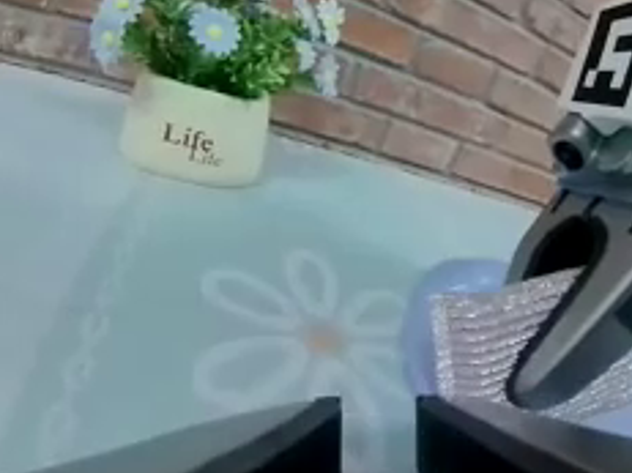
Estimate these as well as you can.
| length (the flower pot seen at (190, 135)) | 0.115 m |
